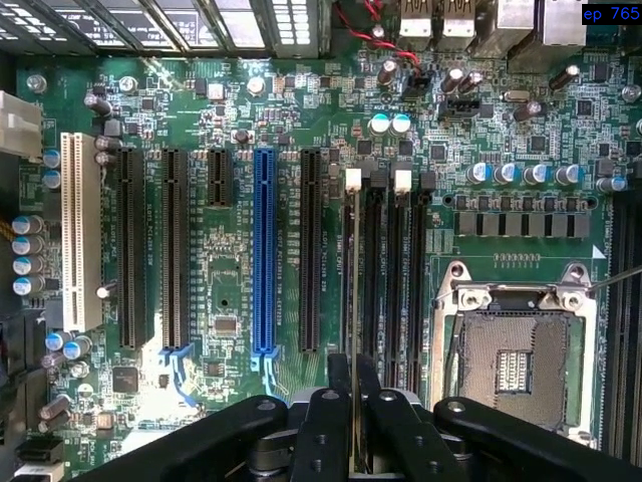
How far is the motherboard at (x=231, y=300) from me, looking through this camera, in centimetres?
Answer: 18.4 cm or so.
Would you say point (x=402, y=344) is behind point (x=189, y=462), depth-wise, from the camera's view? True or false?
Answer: True
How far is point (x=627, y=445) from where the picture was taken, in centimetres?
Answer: 18.5 cm or so.
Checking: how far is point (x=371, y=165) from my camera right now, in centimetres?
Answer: Point (x=371, y=165) sits about 17.9 cm away.
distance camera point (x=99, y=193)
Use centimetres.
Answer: It's roughly 17.8 cm from the lens.
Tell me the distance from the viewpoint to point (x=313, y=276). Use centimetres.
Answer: I'd estimate 17.9 cm.
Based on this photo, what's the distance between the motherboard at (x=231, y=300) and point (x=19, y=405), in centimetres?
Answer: roughly 9.9 cm
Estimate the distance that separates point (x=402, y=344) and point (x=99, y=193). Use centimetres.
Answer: approx 15.5 cm
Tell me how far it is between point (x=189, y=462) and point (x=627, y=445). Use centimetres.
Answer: Approximately 20.9 cm.
